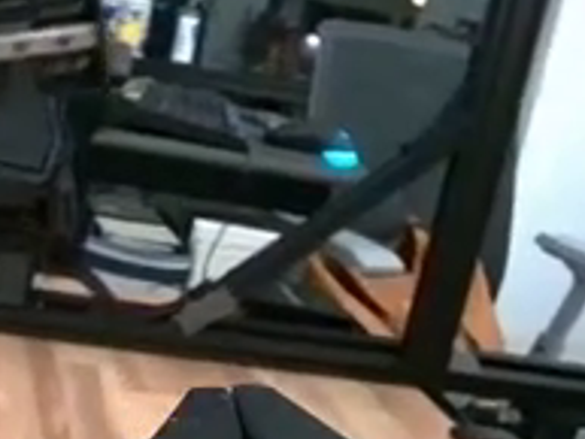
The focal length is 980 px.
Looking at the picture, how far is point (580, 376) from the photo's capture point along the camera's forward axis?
0.975 meters

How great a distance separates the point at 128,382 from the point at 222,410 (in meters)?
0.643

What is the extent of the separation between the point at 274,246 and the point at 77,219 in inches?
6.50

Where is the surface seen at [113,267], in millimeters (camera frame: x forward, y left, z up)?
(911, 170, -45)

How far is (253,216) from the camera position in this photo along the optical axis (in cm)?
124.3

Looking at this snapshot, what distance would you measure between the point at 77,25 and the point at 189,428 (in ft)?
1.287

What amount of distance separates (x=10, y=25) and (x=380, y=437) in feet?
1.417

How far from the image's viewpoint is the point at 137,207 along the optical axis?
1192mm

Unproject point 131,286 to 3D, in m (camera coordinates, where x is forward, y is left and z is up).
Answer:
(0.879, 0.147, -0.060)

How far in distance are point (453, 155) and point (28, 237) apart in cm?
35.5

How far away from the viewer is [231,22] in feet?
12.873

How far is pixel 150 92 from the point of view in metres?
1.331

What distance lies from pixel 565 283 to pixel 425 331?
1559 millimetres

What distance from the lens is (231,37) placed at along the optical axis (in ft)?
12.890

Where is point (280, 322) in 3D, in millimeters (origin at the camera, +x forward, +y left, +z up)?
(912, 15, -95)

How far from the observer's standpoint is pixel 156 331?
81.0 centimetres

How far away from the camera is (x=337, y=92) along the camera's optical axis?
1965 mm

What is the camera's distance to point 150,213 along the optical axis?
3.932 ft
